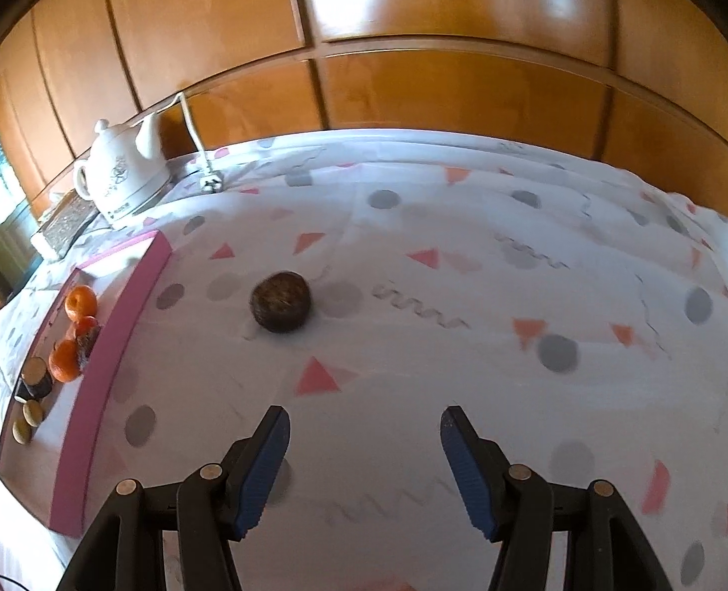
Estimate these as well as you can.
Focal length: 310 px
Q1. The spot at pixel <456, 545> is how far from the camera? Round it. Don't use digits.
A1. Ten centimetres

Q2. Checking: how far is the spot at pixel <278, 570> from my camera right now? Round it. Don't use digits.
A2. Ten centimetres

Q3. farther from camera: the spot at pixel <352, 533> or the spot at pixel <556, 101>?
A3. The spot at pixel <556, 101>

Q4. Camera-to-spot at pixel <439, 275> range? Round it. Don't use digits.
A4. Twenty-two centimetres

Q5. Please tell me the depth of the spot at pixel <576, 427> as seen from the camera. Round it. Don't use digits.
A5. Thirteen centimetres

